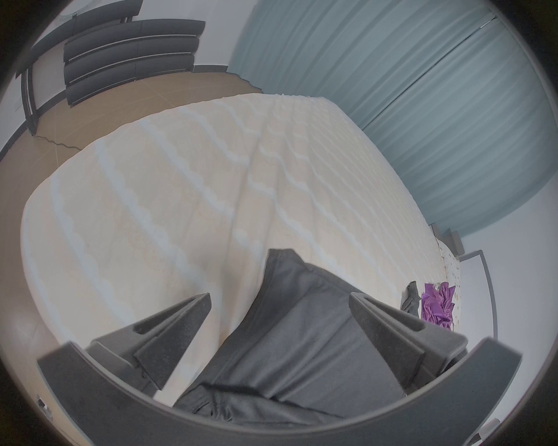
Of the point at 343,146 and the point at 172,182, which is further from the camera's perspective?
the point at 343,146

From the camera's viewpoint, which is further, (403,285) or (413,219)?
(413,219)

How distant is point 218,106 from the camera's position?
0.239 metres

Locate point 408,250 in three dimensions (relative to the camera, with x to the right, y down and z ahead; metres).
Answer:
(0.486, 0.102, 0.453)

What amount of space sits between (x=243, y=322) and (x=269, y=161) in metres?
0.238

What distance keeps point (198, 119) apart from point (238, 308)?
284 mm

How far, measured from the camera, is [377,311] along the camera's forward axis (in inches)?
2.48

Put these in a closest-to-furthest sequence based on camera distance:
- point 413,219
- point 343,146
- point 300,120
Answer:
point 300,120 < point 343,146 < point 413,219

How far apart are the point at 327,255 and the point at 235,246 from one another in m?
0.144

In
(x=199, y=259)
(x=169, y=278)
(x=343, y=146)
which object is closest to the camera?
(x=169, y=278)

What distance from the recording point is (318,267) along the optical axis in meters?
0.201

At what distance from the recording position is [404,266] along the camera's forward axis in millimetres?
379

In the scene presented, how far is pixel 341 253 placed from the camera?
0.819 feet

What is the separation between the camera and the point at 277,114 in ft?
1.124

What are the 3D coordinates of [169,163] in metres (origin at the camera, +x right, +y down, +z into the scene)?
(-0.139, -0.076, 0.160)

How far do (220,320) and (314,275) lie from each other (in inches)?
4.84

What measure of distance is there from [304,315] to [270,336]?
0.049 m

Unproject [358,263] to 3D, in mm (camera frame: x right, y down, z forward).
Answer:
(153, 77, 264)

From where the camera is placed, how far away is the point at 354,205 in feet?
1.110

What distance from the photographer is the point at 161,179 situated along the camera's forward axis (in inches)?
5.85

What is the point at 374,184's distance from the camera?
1.611 feet

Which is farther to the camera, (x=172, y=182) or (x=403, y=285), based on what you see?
(x=403, y=285)

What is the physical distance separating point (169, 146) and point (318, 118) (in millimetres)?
535
